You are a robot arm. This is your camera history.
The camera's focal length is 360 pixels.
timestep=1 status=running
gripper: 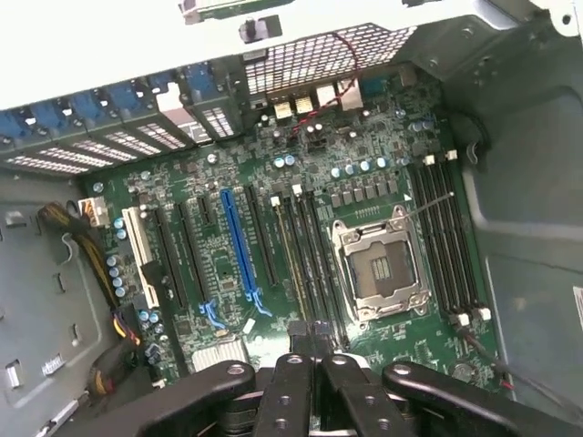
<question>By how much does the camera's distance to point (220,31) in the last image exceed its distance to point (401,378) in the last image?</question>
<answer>6.2 cm</answer>
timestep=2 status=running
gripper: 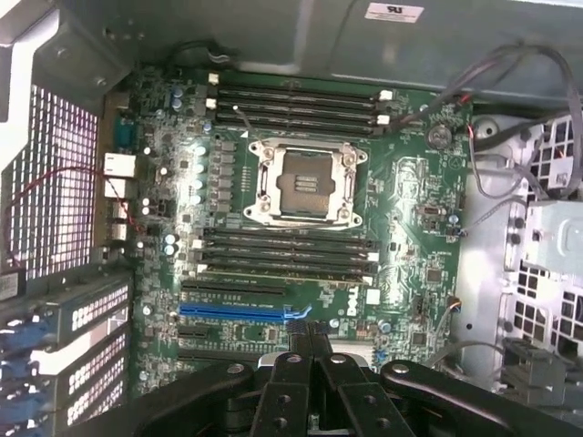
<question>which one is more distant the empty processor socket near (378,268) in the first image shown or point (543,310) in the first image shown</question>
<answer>the empty processor socket near (378,268) in the first image shown</answer>
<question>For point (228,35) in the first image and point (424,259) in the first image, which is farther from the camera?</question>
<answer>point (424,259) in the first image</answer>
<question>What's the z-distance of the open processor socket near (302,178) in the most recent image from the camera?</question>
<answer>31.0 cm</answer>
